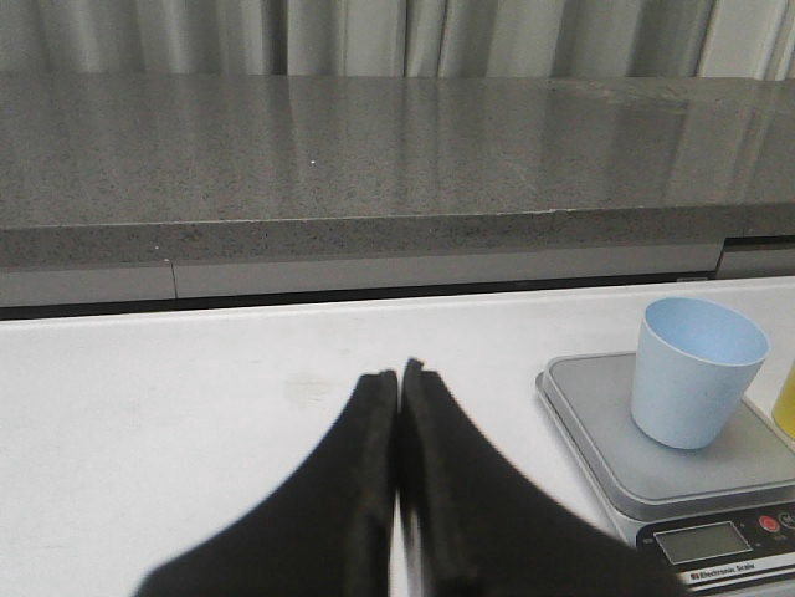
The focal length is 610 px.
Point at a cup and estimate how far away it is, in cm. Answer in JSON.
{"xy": [695, 387], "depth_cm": 38.3}
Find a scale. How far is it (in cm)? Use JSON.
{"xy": [696, 462], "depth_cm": 40.7}
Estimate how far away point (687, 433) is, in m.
0.405
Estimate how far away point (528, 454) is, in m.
0.456
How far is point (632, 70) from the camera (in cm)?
123.6
